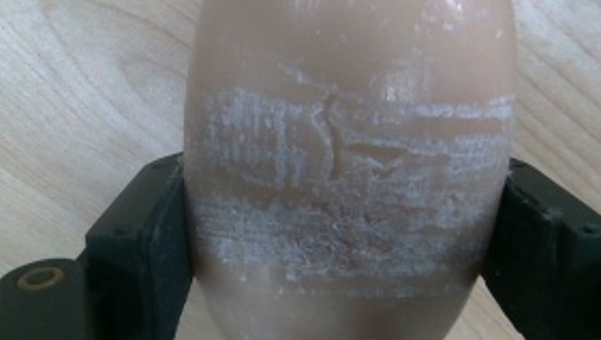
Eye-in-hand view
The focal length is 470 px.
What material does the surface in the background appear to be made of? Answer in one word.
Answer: Wood
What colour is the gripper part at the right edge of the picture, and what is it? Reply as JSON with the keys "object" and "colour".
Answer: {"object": "gripper finger", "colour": "black"}
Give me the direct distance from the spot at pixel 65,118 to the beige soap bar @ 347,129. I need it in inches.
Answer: 3.4 inches.
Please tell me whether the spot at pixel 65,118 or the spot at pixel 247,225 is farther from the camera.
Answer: The spot at pixel 65,118.
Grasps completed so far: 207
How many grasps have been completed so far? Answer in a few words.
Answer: 207 grasps
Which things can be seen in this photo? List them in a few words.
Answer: A scuffed beige soap-like bar, dark gripper fingers, a wood-grain surface
